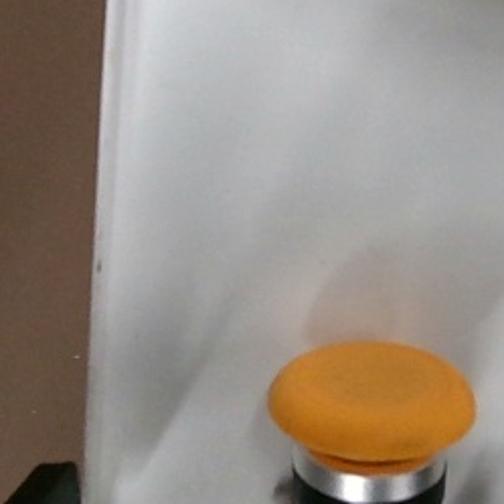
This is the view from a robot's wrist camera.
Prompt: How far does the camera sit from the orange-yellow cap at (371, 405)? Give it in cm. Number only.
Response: 15.0

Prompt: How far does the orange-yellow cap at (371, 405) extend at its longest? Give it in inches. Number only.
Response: 1.6

